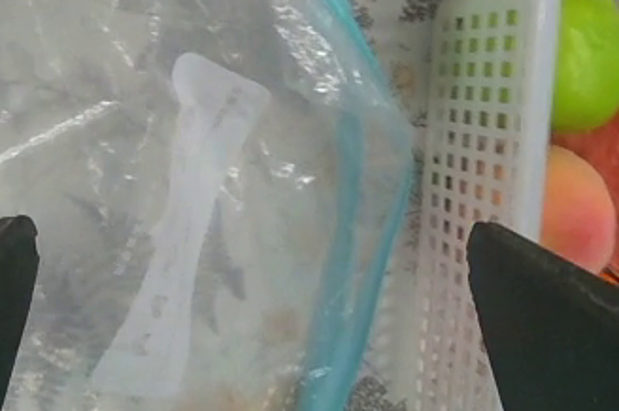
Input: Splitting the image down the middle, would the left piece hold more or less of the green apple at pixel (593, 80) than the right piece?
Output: less
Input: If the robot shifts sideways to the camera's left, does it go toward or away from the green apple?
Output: away from
